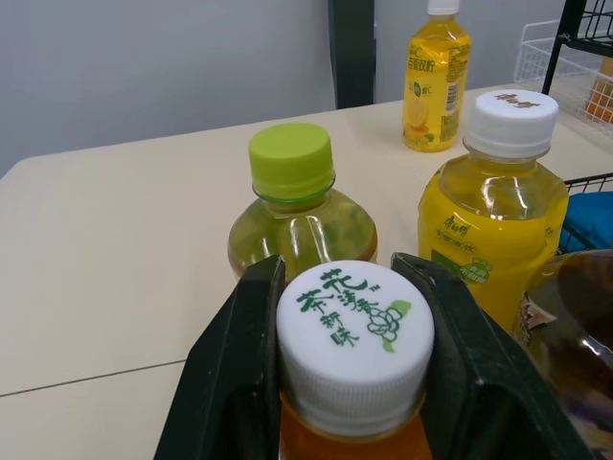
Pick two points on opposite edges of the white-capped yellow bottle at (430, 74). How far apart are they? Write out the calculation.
True size ≈ 6.3 cm
Opposite edges: (406, 71), (466, 79)
Size in the image = √((466 − 406)² + (79 − 71)²) = 61 px
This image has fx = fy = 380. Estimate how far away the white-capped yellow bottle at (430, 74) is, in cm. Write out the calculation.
Depth = focal length × true size / size in the image = 380 × 6.3 / 61 = 39.2 cm
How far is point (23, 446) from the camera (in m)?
0.21
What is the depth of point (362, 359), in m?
0.06
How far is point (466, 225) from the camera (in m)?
0.15
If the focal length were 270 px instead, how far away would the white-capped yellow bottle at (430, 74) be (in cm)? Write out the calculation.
Depth = focal length × true size / size in the image = 270 × 6.3 / 61 = 27.9 cm
